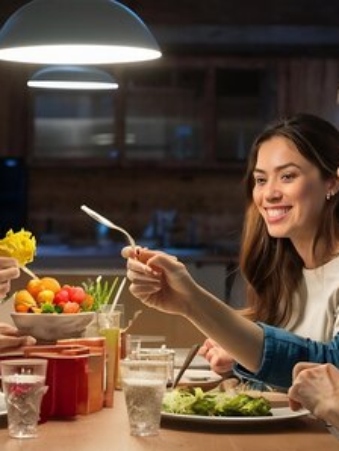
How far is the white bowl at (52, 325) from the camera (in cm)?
285.0
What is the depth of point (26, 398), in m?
2.14
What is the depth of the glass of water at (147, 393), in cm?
218.2
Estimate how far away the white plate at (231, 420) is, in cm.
224.8
